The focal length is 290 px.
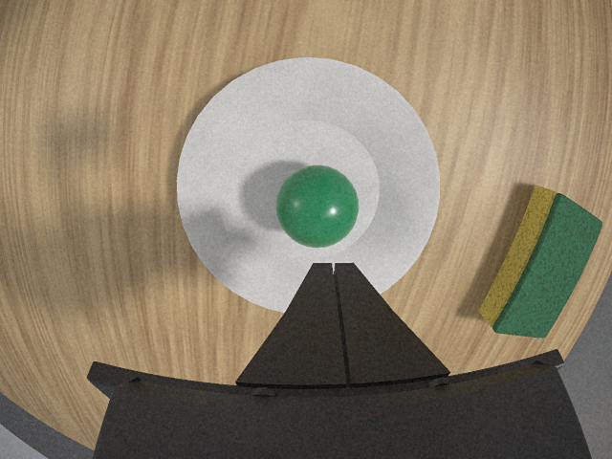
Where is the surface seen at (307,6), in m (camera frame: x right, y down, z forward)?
(0.001, -0.131, 0.136)

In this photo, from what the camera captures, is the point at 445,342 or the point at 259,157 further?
the point at 445,342

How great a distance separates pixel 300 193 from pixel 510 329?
187 mm

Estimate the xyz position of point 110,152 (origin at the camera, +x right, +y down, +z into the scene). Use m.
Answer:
(-0.134, -0.053, 0.164)

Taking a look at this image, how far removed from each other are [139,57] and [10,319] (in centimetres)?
37.0

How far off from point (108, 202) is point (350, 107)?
0.175 metres

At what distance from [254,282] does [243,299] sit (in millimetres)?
30

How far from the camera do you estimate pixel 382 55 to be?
14.5 cm

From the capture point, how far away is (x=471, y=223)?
0.586 feet

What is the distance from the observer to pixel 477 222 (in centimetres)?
17.8

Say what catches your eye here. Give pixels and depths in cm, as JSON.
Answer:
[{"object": "ball", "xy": [316, 206], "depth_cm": 12.9}, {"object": "sponge", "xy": [541, 266], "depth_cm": 15.6}, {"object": "plate", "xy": [292, 136], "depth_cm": 15.9}]

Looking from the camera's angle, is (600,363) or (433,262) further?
(600,363)

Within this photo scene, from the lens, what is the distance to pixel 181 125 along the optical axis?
0.524 ft

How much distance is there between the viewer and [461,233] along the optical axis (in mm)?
181

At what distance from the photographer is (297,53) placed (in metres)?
0.146

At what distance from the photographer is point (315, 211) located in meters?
0.129

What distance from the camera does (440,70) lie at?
0.146 m

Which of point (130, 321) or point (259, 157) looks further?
point (130, 321)
